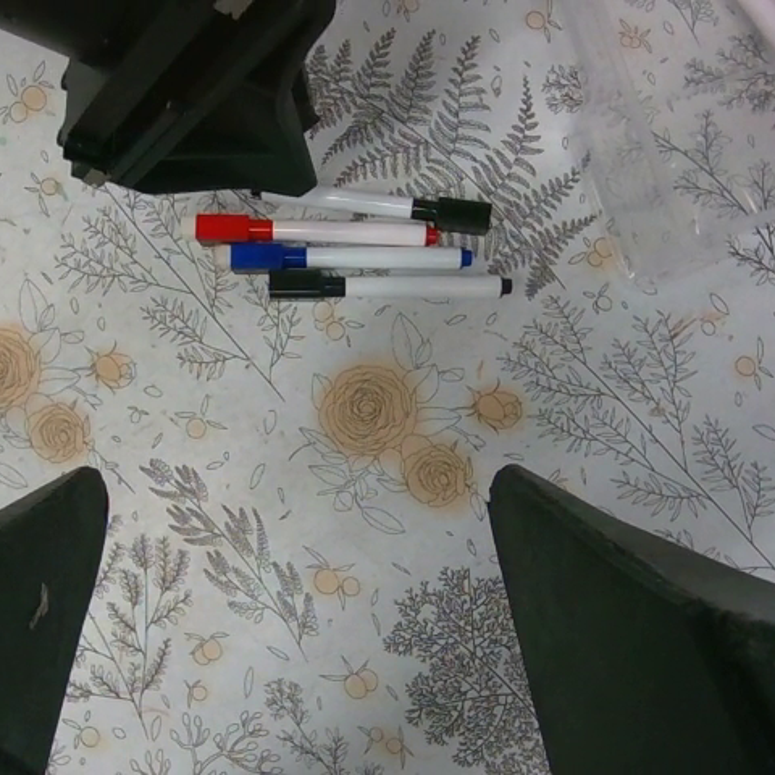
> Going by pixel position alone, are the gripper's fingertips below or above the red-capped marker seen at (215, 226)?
In the shot, the gripper's fingertips are below the red-capped marker seen at (215, 226).
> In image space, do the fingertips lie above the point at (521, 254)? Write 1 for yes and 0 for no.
0.
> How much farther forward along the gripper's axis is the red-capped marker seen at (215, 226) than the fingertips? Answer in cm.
Looking down the gripper's axis, the fingertips are behind the red-capped marker seen at (215, 226) by 16.9 centimetres.
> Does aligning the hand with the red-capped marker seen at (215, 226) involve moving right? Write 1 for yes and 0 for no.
0
